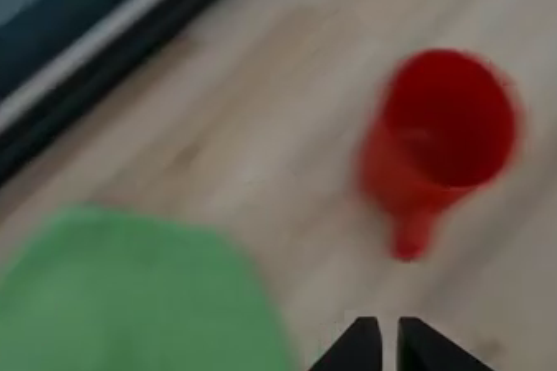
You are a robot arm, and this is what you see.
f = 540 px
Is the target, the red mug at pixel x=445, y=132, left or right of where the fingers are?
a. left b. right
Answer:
b. right
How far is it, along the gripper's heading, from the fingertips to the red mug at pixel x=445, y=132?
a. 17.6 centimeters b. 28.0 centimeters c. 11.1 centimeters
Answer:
b. 28.0 centimeters
